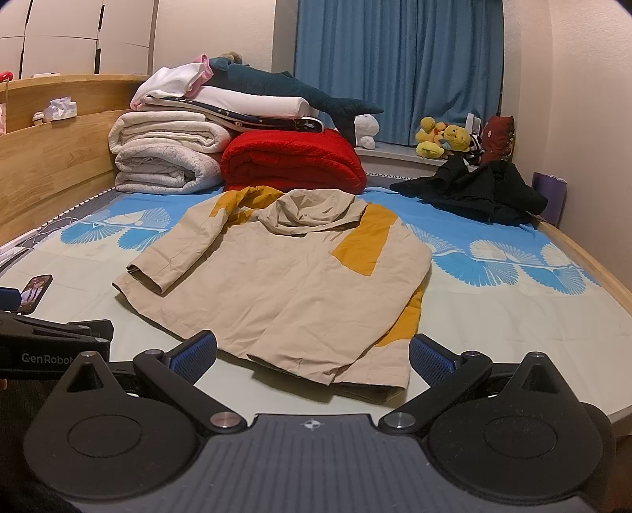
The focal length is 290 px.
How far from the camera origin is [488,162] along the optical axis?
1154 mm

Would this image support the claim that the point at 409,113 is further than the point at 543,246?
Yes

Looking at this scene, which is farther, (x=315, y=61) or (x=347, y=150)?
(x=315, y=61)

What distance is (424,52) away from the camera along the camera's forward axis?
5.887 ft

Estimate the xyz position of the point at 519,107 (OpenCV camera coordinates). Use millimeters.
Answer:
(1232, -954, 1285)

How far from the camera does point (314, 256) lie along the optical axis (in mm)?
671

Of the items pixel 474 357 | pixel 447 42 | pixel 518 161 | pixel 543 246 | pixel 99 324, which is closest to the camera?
pixel 474 357

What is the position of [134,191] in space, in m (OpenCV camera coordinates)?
(-0.884, -0.357, 1.215)

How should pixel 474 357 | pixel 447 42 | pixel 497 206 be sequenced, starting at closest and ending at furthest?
pixel 474 357 → pixel 497 206 → pixel 447 42

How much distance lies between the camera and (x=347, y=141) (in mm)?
1277

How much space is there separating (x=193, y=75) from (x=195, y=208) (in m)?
0.761

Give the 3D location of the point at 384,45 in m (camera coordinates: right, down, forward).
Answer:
(0.544, -1.738, 1.831)

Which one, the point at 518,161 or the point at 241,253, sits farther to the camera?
the point at 518,161

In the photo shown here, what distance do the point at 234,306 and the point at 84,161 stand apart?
1.213 m

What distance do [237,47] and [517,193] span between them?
1.687 meters

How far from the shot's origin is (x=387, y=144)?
2091 mm

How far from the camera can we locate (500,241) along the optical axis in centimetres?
92.6

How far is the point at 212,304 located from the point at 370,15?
97.24 inches

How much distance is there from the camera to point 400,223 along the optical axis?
815mm

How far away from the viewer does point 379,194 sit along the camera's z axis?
1.290m

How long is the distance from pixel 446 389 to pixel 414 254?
2.043 feet

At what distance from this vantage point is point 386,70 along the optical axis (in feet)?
6.360

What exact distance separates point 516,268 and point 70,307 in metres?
1.178
